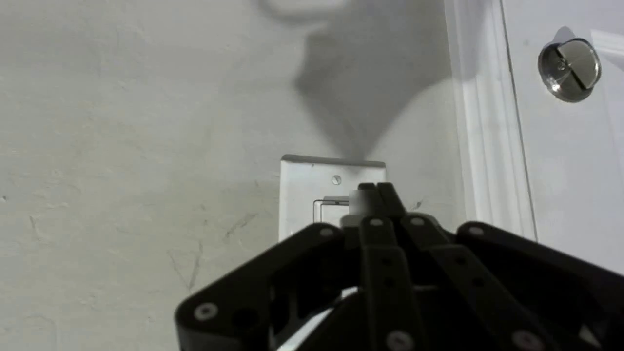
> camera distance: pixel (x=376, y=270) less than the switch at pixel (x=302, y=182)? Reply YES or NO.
YES.
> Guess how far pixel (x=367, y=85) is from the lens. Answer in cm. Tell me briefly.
28.7 cm from the camera.
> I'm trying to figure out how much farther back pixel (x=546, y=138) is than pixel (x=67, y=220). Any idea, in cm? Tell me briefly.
Looks like 11.6 cm.
